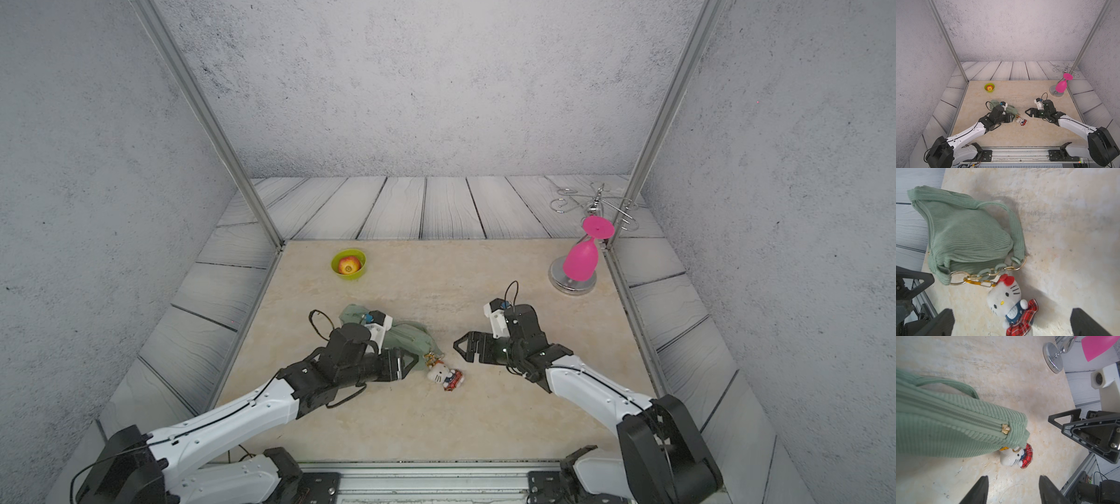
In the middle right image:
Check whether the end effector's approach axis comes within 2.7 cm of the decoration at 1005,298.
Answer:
No.
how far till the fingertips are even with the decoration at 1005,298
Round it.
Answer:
6 cm.
